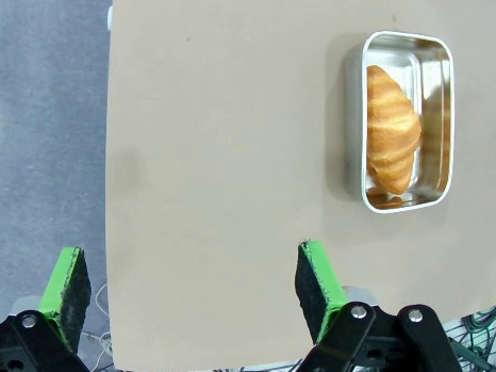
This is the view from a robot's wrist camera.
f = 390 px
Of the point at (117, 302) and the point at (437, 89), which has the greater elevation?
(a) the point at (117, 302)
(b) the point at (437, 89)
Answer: (b) the point at (437, 89)
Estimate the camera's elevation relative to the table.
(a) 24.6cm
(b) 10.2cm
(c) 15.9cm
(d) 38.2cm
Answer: (d) 38.2cm
